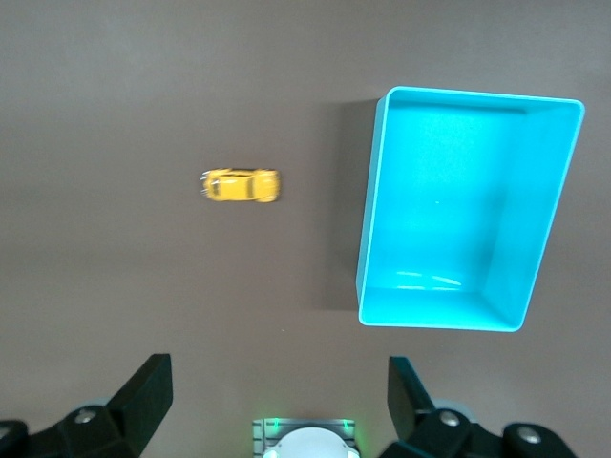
The true length of the yellow beetle car, not its pixel size, is 11.9 cm.
To grasp the yellow beetle car, the gripper must open about 4.5 cm.
